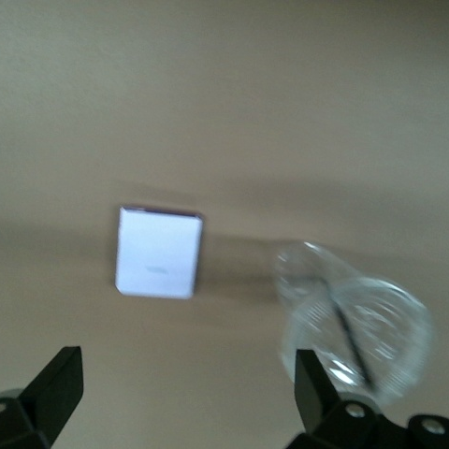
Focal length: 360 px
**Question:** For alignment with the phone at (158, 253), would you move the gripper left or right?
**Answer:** left

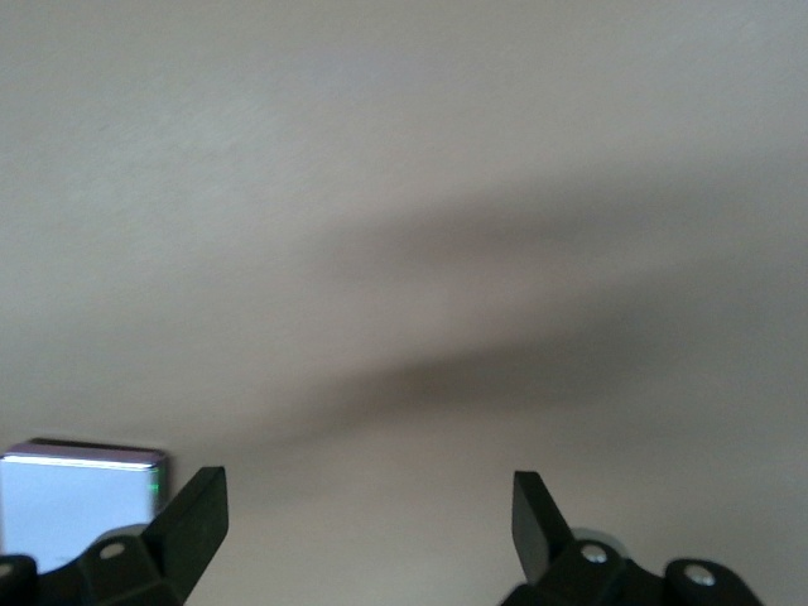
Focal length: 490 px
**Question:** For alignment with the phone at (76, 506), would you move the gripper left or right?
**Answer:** left

